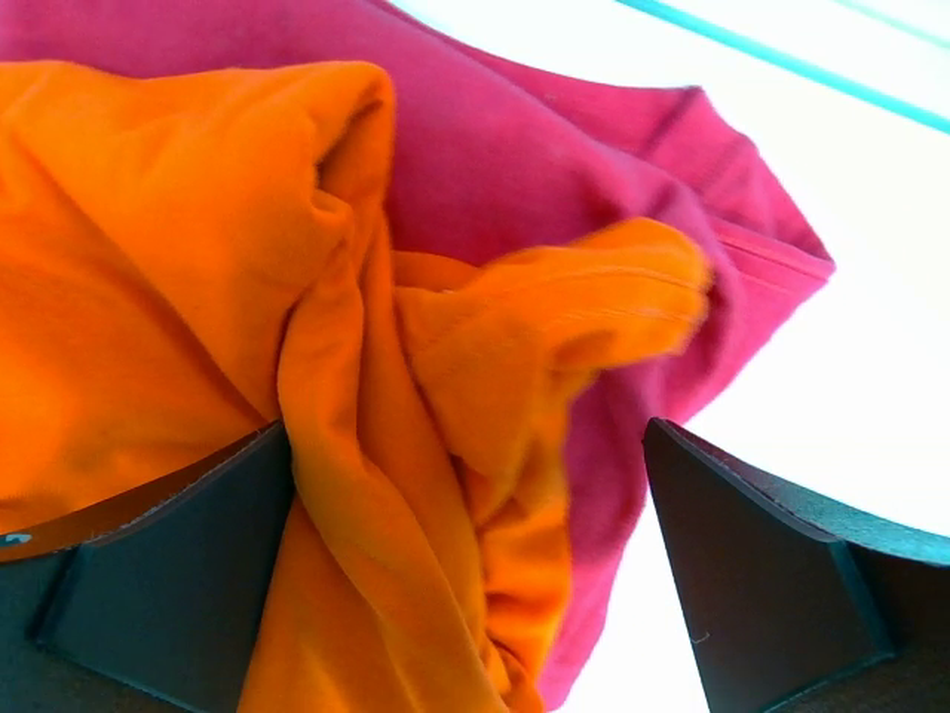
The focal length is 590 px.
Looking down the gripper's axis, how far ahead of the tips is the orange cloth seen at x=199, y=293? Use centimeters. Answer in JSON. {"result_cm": 1.0}
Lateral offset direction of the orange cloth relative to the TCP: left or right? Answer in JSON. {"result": "left"}
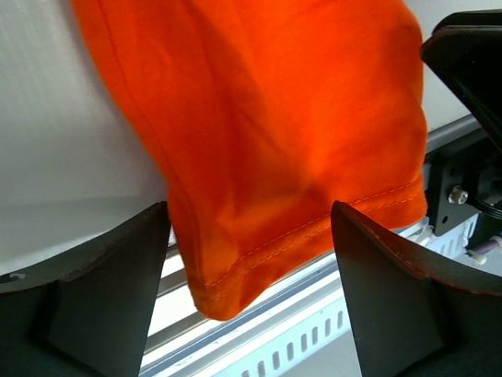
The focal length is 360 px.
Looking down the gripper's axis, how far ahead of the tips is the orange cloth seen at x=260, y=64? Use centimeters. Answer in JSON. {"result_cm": 3.3}
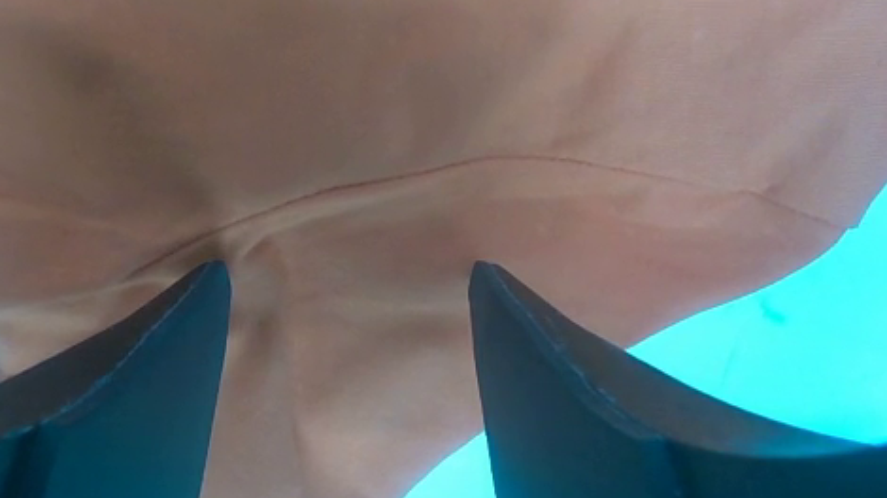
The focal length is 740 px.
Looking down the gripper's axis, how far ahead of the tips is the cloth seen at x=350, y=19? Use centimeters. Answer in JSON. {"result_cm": 3.4}
